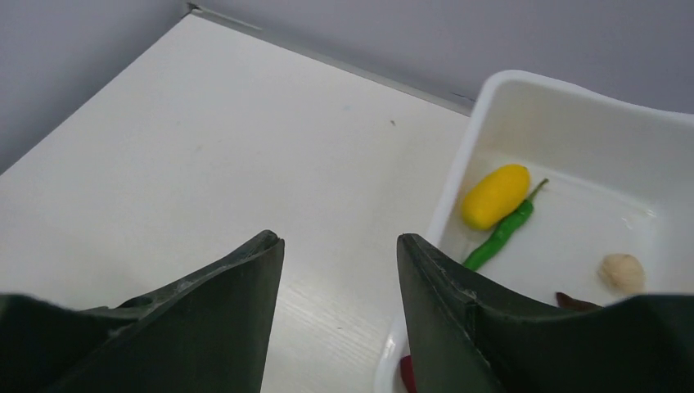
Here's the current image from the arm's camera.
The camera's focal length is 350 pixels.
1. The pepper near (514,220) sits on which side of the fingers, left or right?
right
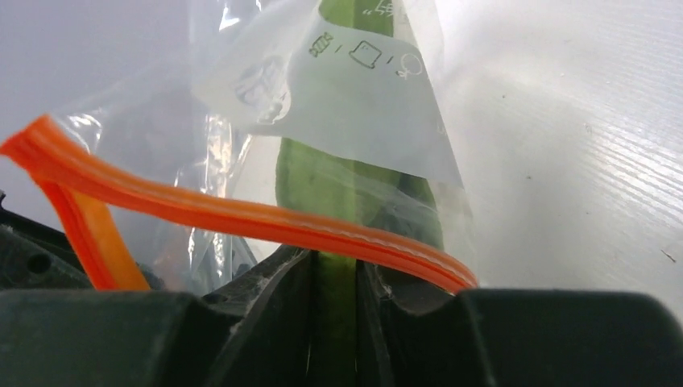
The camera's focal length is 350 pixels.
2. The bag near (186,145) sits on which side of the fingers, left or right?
left
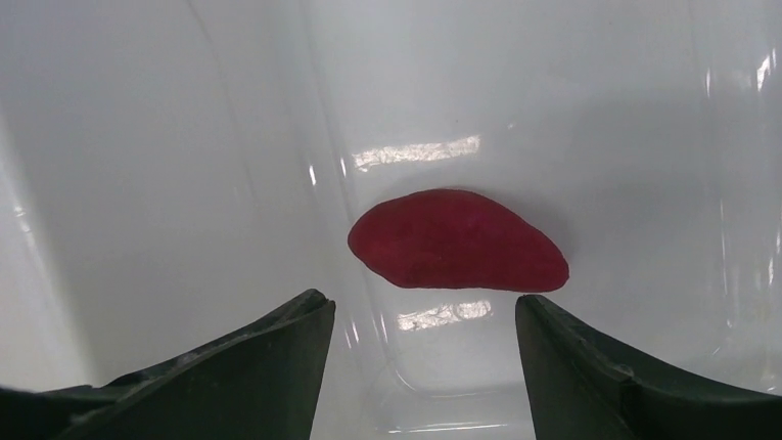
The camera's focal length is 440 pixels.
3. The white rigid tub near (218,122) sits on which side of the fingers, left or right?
left
